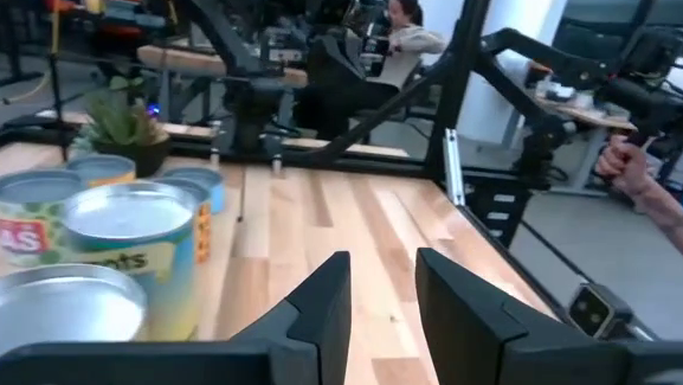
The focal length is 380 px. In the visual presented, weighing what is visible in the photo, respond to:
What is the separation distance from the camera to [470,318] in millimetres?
68

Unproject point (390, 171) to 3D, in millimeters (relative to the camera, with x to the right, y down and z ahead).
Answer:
(96, -42, 754)

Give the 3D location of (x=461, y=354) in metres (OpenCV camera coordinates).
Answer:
(0.023, 0.032, 0.073)

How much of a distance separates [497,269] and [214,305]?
14.24 inches

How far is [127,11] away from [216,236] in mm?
3944

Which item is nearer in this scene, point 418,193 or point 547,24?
point 418,193

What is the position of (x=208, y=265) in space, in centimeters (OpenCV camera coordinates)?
(-11.6, 6.4, 33.5)

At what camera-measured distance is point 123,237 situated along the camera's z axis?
0.629 ft

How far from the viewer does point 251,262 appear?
42.6cm

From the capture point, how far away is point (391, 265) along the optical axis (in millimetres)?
462

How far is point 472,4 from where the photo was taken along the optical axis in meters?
0.673

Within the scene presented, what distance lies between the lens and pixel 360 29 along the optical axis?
20.31 inches

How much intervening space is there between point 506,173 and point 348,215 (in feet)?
1.410

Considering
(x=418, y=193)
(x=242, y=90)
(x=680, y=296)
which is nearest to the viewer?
(x=242, y=90)

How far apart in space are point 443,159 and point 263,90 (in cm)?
36.8

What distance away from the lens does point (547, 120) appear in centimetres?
77.7

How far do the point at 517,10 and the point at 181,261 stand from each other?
15.496ft

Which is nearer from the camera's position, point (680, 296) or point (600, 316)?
point (600, 316)

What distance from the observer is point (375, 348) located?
1.108ft

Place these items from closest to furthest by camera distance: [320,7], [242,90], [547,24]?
[320,7] → [242,90] → [547,24]

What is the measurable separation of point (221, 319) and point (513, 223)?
2.258ft

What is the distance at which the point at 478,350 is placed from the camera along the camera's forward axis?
66mm

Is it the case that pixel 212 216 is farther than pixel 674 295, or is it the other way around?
pixel 674 295
